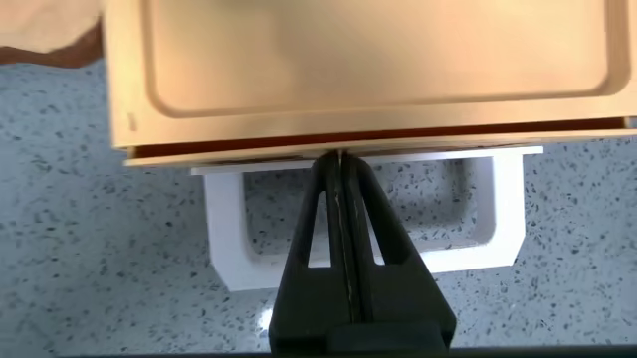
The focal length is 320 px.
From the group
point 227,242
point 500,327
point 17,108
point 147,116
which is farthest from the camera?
point 500,327

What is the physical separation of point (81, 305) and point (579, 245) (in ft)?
0.975

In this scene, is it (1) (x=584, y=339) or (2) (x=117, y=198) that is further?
(1) (x=584, y=339)

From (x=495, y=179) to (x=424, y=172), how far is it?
4.6cm

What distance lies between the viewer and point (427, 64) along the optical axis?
113mm

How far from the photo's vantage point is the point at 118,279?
6.97 inches

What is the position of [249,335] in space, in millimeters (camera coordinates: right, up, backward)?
(-36, -90, -183)

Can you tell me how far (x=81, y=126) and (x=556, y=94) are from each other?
0.735 feet

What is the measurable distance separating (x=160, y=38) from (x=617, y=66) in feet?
0.537

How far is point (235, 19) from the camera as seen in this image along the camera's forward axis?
0.110 metres

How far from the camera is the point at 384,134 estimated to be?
11.0 cm

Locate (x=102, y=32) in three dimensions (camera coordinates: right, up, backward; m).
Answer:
(-0.105, 0.073, -0.159)

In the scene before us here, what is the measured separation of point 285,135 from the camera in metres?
0.105

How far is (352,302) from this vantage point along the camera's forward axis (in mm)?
69

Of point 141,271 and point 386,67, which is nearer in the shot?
point 386,67

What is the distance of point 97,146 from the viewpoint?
17.6 cm

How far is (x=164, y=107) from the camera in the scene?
104mm
